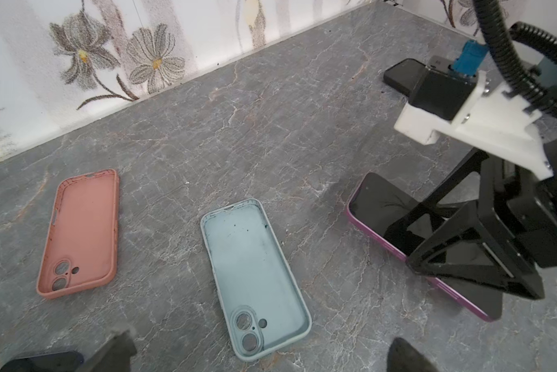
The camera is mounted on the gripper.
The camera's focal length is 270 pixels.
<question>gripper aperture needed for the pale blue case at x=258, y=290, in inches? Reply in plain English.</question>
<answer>3.0 inches</answer>
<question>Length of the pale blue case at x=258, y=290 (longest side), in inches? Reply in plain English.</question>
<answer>6.0 inches end to end.</answer>
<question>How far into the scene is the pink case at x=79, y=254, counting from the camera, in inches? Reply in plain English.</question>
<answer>The pink case at x=79, y=254 sits about 11.8 inches away.</answer>
